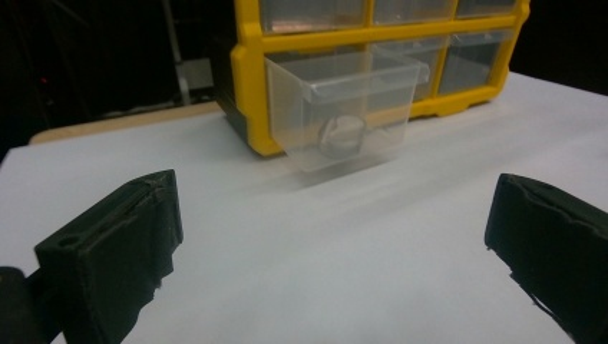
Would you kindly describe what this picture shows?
Two dark gripper fingers frame a white tabletop, where a small yellow-framed cabinet of clear drawers stands with one drawer open and a round object inside it.

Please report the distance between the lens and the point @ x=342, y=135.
Depth: 10.4 inches.

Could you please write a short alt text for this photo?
A yellow-framed storage unit with one clear drawer pulled open above a white surface, seen between two dark gripper fingers.

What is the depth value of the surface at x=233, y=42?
11.2 inches from the camera.

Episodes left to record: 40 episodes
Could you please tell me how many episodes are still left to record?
40 episodes

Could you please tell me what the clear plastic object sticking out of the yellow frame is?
An open drawer

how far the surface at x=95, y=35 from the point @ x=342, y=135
Roughly 67.6 inches in a straight line.

